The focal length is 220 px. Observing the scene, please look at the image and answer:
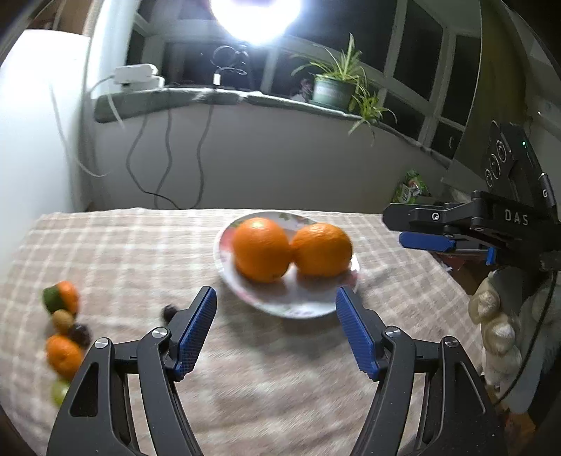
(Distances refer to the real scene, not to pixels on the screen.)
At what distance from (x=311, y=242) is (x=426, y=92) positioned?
216.8cm

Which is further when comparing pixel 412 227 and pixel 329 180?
pixel 329 180

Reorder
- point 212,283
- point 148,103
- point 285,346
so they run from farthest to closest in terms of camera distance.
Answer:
point 148,103
point 212,283
point 285,346

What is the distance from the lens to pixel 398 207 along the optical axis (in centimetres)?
12.8

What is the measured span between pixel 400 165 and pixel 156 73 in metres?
0.94

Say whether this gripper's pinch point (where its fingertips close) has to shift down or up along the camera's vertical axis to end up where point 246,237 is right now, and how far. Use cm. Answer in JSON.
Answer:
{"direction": "up", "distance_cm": 3.0}

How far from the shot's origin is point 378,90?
125.2cm

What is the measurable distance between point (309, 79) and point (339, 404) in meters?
1.47

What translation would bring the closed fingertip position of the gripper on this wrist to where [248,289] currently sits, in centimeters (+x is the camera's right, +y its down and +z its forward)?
(-2.8, 2.2, 8.2)

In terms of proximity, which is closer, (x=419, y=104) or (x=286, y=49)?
(x=286, y=49)

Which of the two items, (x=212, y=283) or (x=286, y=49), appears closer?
(x=212, y=283)

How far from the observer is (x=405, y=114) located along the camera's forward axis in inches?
56.03

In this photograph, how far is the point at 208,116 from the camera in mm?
483

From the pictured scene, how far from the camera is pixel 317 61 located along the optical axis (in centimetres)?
103.0

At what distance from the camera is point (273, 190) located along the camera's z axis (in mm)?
694

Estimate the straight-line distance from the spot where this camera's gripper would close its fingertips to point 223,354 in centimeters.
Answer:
10.1

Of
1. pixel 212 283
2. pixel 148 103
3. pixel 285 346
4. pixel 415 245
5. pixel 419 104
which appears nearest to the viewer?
pixel 415 245

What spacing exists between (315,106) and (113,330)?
68.3 centimetres

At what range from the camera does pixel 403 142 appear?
704 mm

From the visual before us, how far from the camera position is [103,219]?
0.27 meters

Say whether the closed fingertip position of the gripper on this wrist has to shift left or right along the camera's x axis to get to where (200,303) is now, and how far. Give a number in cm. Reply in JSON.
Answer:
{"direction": "left", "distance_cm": 3.8}

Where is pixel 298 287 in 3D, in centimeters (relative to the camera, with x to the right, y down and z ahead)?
(2.7, 6.5, 25.3)

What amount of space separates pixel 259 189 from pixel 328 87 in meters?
0.42

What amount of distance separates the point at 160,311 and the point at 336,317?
19.6 centimetres

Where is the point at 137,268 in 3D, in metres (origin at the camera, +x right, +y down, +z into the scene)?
(-0.173, 0.044, 0.225)

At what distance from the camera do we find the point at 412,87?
1257mm

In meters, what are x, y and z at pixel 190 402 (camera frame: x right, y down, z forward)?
(-0.071, 0.139, 0.126)
